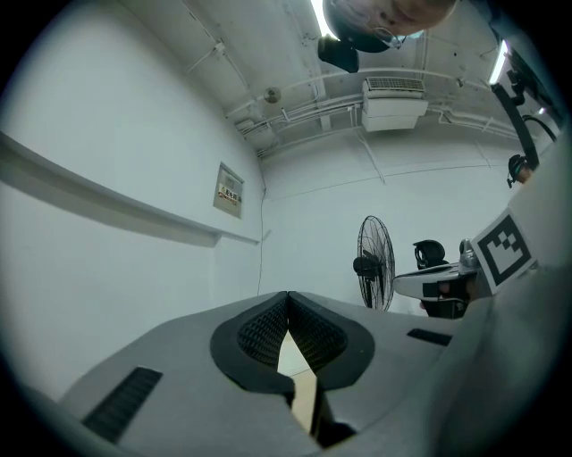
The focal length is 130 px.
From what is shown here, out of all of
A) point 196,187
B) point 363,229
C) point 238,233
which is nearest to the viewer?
point 363,229

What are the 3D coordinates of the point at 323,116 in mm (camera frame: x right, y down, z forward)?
(587, -1686, 1699)

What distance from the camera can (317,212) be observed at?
5.987 ft

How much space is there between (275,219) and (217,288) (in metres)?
1.24

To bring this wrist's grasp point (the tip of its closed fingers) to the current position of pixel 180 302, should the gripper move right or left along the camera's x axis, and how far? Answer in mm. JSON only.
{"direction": "left", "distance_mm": 830}

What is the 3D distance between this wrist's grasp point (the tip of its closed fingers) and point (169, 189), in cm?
109.9

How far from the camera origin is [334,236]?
5.437 ft

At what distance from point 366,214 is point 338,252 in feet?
2.02

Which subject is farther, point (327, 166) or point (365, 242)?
point (327, 166)

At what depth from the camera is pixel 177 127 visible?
2.636 ft

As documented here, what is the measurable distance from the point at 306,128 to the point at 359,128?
3.075 feet

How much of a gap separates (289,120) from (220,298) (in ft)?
8.06

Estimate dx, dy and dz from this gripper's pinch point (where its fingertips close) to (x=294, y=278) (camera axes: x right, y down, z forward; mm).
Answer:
(116, 639, 1580)

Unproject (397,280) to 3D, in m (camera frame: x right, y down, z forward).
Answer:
(0.167, 0.083, 0.158)

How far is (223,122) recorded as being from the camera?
143.3 centimetres

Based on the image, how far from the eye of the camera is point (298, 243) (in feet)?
5.93

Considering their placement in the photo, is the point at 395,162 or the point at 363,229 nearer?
the point at 363,229

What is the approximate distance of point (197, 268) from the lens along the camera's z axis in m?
1.06

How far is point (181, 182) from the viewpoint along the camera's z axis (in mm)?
870

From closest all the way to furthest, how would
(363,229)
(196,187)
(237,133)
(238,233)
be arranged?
(363,229)
(196,187)
(238,233)
(237,133)

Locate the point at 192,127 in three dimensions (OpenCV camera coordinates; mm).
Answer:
(-884, -943, 962)

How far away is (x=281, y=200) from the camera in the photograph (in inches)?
81.95

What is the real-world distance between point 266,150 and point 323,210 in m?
1.51

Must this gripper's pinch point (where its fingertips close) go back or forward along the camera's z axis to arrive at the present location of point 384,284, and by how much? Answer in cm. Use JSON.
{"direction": "forward", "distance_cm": 79.1}

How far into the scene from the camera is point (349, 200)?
170.3cm

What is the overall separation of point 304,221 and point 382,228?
1.00m

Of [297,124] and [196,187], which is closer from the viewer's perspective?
[196,187]
